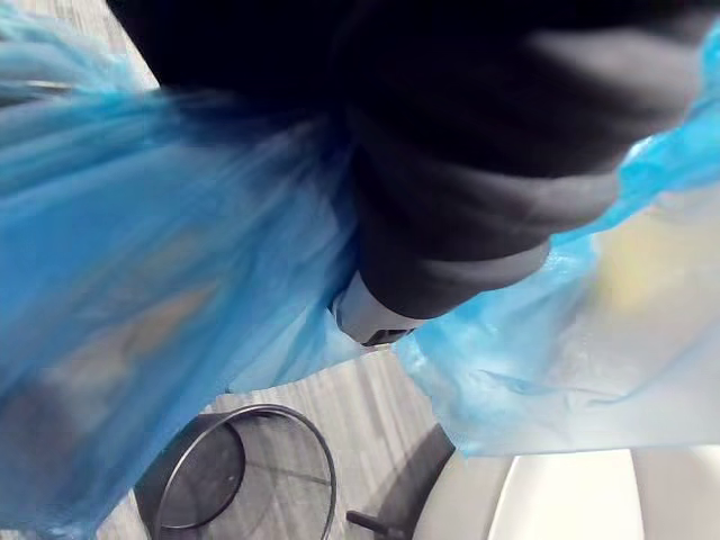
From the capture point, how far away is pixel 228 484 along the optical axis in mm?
602

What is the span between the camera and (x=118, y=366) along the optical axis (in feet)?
0.326

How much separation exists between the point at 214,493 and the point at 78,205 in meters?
0.651

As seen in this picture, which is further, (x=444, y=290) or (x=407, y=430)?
(x=407, y=430)

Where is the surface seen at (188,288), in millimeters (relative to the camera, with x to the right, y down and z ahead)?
(-52, 2, 99)

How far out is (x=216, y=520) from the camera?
577 millimetres

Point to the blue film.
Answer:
[145, 280]

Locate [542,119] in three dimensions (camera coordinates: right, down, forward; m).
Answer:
(0.024, -0.022, 0.047)

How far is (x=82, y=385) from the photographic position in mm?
96

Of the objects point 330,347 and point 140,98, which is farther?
point 330,347

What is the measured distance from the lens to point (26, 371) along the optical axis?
3.52 inches

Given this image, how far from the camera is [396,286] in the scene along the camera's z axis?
0.079 meters

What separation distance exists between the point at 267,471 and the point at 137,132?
0.703 m

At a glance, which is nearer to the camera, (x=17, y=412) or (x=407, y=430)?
(x=17, y=412)

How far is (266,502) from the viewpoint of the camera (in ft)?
2.076

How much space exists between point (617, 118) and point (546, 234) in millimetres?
24

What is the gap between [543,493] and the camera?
56.6 cm
